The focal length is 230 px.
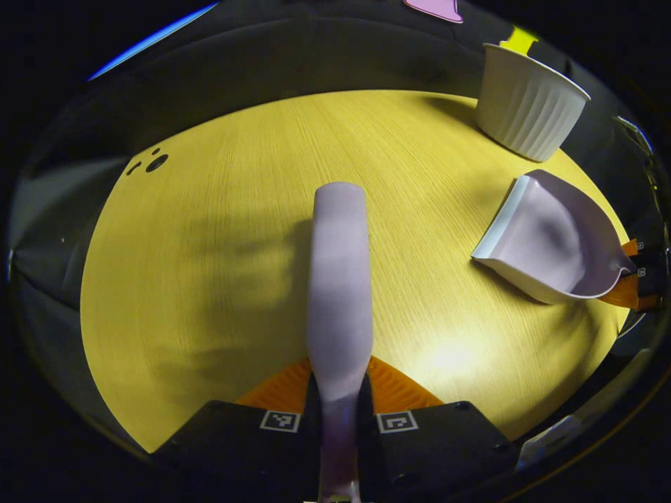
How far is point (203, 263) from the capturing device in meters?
0.18

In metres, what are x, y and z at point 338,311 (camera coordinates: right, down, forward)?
(0.002, 0.034, 0.106)

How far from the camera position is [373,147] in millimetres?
248

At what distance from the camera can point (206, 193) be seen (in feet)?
0.75

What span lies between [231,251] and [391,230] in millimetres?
146

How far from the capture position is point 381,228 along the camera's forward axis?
0.642 ft

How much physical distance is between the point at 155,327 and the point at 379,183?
0.930ft

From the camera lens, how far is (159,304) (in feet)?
0.54

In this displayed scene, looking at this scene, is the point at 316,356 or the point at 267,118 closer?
the point at 316,356

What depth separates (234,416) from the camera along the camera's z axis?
0.06 metres

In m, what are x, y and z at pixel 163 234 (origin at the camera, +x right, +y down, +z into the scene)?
(-0.202, -0.024, 0.205)

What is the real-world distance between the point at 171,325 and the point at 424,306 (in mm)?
226

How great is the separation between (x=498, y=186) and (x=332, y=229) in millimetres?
248

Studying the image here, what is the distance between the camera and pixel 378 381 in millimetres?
100

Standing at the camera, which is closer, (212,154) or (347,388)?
(347,388)

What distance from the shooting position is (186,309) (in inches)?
6.44

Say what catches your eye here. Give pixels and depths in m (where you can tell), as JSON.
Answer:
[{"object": "garbage bin", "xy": [527, 101]}, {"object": "yellow wooden desktop", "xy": [225, 279], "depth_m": 0.176}]

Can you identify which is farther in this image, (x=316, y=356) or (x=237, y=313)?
(x=237, y=313)
